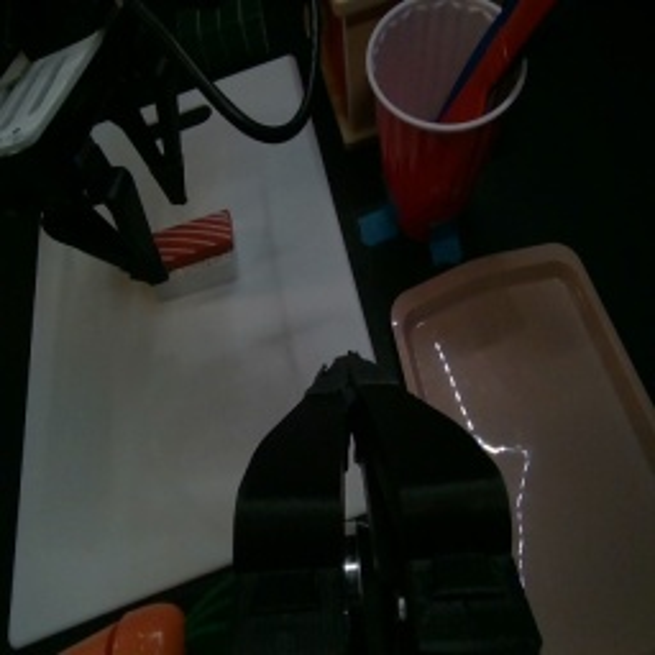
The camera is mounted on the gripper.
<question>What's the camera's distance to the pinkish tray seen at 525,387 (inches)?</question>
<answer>10 in</answer>
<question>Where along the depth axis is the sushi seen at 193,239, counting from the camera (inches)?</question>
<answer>12 in</answer>
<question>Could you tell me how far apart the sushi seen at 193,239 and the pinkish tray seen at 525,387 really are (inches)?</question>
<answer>10 in</answer>
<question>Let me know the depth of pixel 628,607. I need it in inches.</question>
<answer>8 in</answer>
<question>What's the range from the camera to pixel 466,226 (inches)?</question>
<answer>12 in</answer>
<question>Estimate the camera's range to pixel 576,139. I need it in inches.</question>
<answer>13 in</answer>
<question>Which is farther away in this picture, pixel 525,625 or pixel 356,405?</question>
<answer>pixel 356,405</answer>
